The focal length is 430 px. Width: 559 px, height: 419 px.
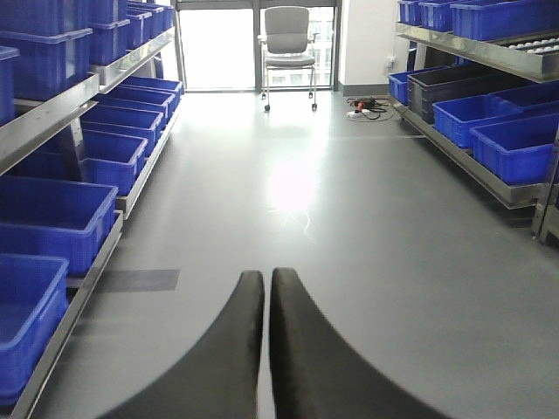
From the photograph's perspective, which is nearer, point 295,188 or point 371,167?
point 295,188

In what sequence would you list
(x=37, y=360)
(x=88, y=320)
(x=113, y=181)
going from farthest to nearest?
1. (x=113, y=181)
2. (x=88, y=320)
3. (x=37, y=360)

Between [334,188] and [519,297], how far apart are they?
1.10 meters

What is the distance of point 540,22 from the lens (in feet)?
6.64

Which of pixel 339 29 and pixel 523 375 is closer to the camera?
pixel 523 375

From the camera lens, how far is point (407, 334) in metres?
1.40

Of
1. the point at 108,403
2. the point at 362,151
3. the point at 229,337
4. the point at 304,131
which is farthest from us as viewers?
the point at 304,131

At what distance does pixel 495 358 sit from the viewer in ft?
4.26

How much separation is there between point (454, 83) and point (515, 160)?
1.00 m

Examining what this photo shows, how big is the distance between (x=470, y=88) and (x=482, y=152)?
81.1cm

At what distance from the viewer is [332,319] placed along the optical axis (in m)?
1.47

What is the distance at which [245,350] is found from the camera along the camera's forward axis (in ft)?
0.25

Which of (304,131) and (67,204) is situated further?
(304,131)

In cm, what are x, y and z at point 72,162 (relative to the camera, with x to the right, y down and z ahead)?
(-75.8, -10.6, 167.8)

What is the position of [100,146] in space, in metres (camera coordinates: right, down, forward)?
(-0.820, -0.214, 2.113)

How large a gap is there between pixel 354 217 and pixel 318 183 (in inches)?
17.60

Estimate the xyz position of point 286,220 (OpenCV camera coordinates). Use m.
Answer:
(0.083, 0.149, 2.115)

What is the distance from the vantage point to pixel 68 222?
5.155 feet

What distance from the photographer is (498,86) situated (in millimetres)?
2669

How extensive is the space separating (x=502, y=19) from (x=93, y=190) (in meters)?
1.95

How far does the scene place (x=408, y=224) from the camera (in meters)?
2.04

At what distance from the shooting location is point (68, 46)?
1259 mm

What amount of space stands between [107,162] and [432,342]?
54.61 inches
